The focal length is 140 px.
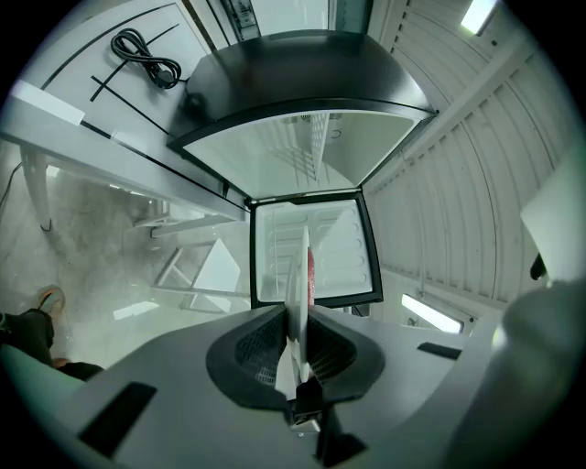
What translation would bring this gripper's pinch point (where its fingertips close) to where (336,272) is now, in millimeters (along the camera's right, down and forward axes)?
(143, 72, 341)

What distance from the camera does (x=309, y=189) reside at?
1.708ft

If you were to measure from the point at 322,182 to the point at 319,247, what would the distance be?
0.25 meters

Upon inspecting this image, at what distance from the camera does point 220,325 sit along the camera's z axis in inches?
2.67

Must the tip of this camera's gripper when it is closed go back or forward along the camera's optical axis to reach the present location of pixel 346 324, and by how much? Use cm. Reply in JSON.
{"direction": "back", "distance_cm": 4.0}

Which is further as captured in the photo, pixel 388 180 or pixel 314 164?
pixel 388 180

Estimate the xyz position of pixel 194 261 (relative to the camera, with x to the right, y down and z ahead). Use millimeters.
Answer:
(-915, 245, 1148)

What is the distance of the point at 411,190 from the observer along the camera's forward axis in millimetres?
1855

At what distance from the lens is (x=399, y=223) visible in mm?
2331

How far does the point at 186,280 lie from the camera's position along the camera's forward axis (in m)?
0.94

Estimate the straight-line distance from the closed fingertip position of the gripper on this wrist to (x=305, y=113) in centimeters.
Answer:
23.2

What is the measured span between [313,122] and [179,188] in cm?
39.1

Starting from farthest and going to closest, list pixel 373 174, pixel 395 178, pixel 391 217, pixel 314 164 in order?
1. pixel 391 217
2. pixel 395 178
3. pixel 314 164
4. pixel 373 174

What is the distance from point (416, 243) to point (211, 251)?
2.82 m

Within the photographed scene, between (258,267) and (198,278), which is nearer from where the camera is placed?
(258,267)

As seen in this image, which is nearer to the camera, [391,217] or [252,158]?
[252,158]

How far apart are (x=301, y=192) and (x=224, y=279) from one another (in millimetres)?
799

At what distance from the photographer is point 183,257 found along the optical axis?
3.374ft

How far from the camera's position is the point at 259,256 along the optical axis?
472 mm

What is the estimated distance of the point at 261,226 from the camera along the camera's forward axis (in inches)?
19.77

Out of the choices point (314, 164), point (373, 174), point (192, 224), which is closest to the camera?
point (373, 174)

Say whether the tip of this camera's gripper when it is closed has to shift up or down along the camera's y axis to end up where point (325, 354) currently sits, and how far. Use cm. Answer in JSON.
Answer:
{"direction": "down", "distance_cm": 2.0}

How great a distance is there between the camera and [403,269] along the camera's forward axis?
2.27m

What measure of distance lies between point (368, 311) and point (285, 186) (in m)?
4.38

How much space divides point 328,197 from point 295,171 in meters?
0.17

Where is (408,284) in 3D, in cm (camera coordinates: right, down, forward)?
(213.0, 89.3, 202.5)

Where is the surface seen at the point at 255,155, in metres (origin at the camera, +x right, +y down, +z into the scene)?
(-0.150, -0.336, 0.527)
